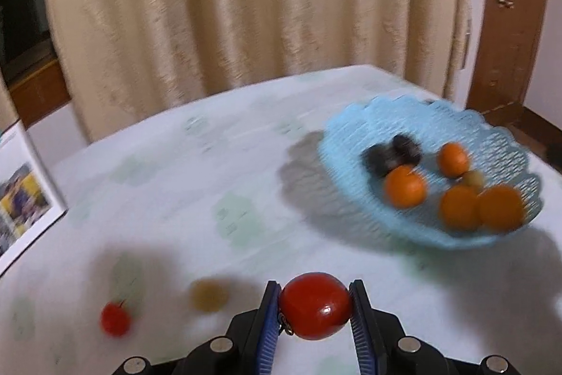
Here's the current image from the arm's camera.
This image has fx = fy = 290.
Suppose one were moved onto the camera's line of sight to the other, both keeping their distances. Which of the small red fruit seen at (x=116, y=319) or the red tomato seen at (x=316, y=305) would be blocked?
Answer: The small red fruit.
Camera's view: is leftward or rightward the way to push the small red fruit seen at (x=116, y=319) so it ends up touching the red tomato seen at (x=316, y=305)?
Answer: Rightward.
If the blurred yellowish fruit seen at (x=209, y=294) and the red tomato seen at (x=316, y=305) swapped places, which one would move leftward in the picture, the red tomato seen at (x=316, y=305) or the blurred yellowish fruit seen at (x=209, y=294)?
Answer: The red tomato.
Suppose a depth-based mist overlay is applied to the picture. Which of the blurred yellowish fruit seen at (x=209, y=294) or the red tomato seen at (x=316, y=305) would be hidden less by the mist?
Answer: The red tomato.
If the image were rotated by 180 degrees, would the blurred yellowish fruit seen at (x=209, y=294) lie to the left or right of the small red fruit seen at (x=116, y=319)?
Answer: Left.
